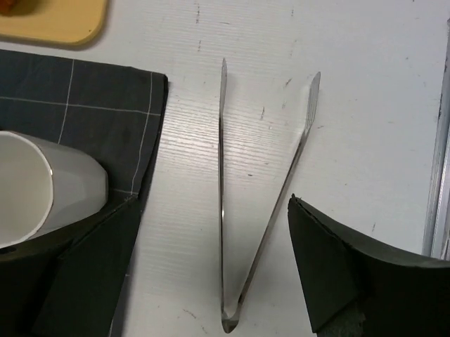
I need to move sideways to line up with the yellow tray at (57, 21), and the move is 18.6 centimetres left.
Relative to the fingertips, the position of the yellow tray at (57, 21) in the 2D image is higher.
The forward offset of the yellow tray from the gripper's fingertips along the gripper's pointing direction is 24.6 centimetres.
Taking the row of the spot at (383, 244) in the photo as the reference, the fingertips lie above it.
